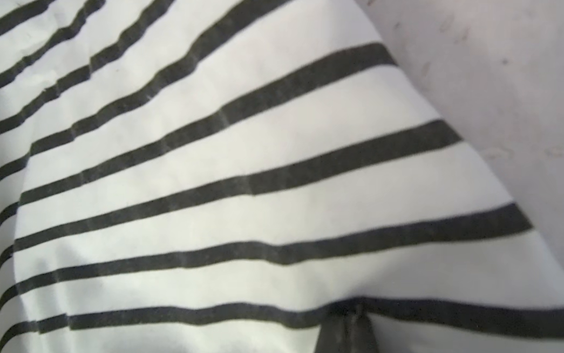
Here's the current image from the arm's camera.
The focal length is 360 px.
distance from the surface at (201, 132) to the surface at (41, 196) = 99 mm.
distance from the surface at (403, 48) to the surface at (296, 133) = 32 mm.
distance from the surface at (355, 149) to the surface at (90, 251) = 116 mm.
